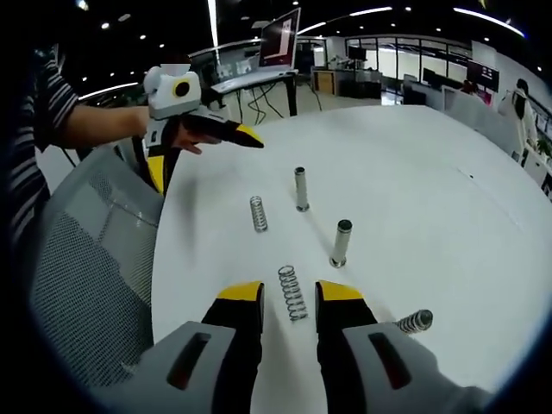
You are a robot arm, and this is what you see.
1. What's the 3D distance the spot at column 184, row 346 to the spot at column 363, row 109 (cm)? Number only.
73.2
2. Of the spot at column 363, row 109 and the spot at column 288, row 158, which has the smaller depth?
spot at column 288, row 158
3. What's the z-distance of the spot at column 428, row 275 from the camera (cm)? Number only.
13.2
